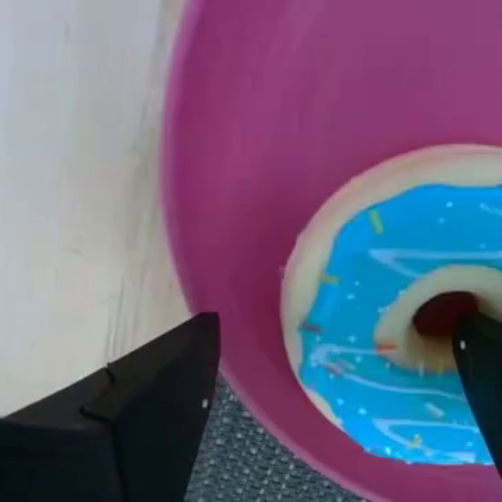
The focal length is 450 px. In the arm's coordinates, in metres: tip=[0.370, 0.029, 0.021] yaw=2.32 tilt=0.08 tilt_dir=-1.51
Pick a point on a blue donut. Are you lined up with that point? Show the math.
Blue donut: at (462, 301)
Going straight down, the gripper lands at: (340, 334)
Error right in the picture ≈ 0.029 m
Error up in the picture ≈ 0.007 m
Picture right, in the arm's axes = (cos(yaw), sin(yaw)) = (cos(2.32), sin(2.32)) = (-0.681, 0.732)
Picture up, in the arm's axes = (-sin(yaw), cos(yaw)) = (-0.732, -0.681)
Move = error right * picture right + error up * picture up = 0.029 * (-0.681, 0.732) + 0.007 * (-0.732, -0.681) = (-0.025, 0.016) m
Target = tip + move = (0.370, 0.029) + (-0.025, 0.016) = (0.345, 0.045) m
Distance to move = sqrt((-0.025)^2 + 0.016^2) = 0.030 m
Lined up (within 0.02 m)? 0.030 >= 0.02, so no
